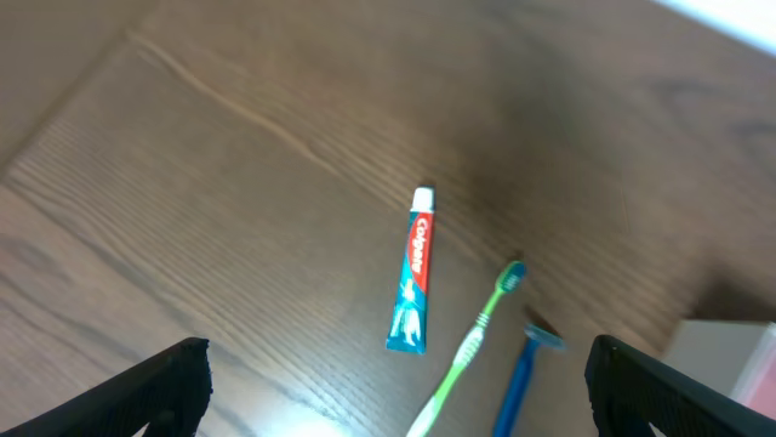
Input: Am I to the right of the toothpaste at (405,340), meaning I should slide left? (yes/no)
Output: No.
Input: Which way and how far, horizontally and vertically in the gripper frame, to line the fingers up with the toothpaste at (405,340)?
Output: Right by 1.3 cm, down by 17.7 cm.
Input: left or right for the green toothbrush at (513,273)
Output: right
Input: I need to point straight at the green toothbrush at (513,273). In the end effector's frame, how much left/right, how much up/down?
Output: Right by 11.2 cm, down by 13.0 cm.
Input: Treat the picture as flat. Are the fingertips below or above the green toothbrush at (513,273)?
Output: Below.
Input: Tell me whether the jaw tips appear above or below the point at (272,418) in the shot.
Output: Above.
